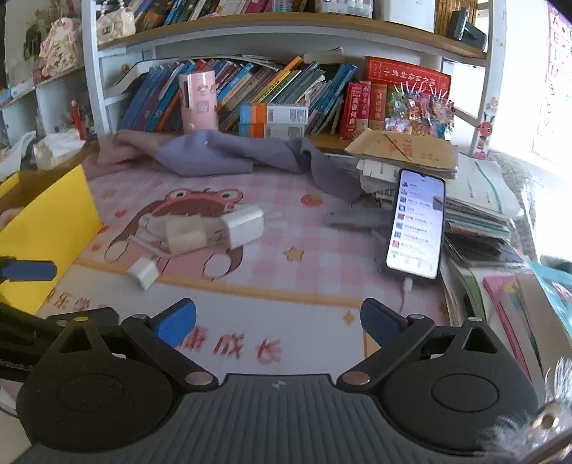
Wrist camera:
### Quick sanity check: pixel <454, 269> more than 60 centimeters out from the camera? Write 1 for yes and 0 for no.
0

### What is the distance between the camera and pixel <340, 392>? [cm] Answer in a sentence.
In camera coordinates, pixel <340, 392> has a depth of 5.2 centimeters.

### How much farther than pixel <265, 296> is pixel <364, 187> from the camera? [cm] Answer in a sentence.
Relative to pixel <265, 296>, pixel <364, 187> is further back by 10.3 centimeters.

